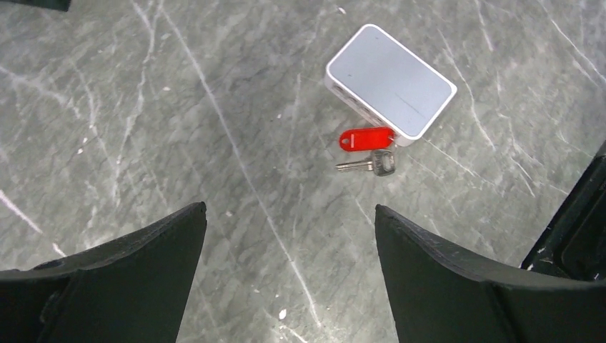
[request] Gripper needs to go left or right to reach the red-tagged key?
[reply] Right
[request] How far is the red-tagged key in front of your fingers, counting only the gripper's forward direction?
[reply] Approximately 11.4 centimeters
